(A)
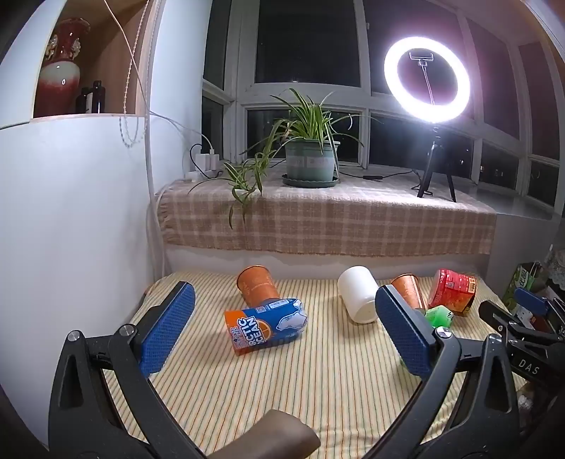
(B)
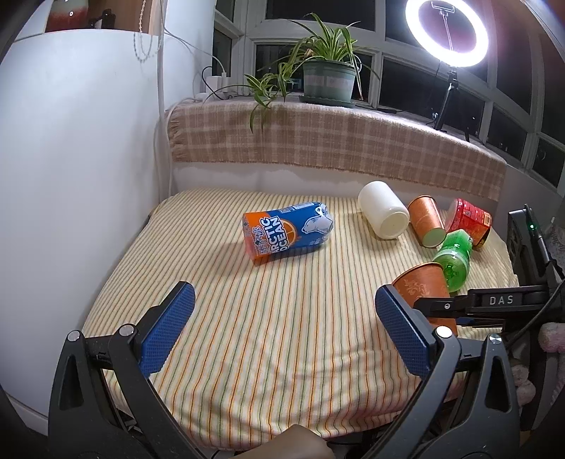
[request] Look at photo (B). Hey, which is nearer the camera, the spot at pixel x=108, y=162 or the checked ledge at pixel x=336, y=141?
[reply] The spot at pixel x=108, y=162.
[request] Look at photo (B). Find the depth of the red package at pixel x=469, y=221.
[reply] 308 millimetres.
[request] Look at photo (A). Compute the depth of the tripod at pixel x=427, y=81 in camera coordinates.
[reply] 391 millimetres.
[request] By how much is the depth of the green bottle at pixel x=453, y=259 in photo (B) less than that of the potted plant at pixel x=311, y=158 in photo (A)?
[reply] 274 millimetres.
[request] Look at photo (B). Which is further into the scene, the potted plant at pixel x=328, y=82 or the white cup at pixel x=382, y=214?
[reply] The potted plant.
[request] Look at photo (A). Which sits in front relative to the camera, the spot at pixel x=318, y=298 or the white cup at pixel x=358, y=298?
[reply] The white cup at pixel x=358, y=298.
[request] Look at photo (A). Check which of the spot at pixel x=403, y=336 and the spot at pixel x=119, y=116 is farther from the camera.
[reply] The spot at pixel x=119, y=116.
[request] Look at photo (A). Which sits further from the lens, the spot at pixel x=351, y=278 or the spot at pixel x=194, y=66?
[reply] The spot at pixel x=194, y=66.
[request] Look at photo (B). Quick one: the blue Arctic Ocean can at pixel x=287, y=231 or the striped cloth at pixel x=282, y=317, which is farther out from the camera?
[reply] The blue Arctic Ocean can.
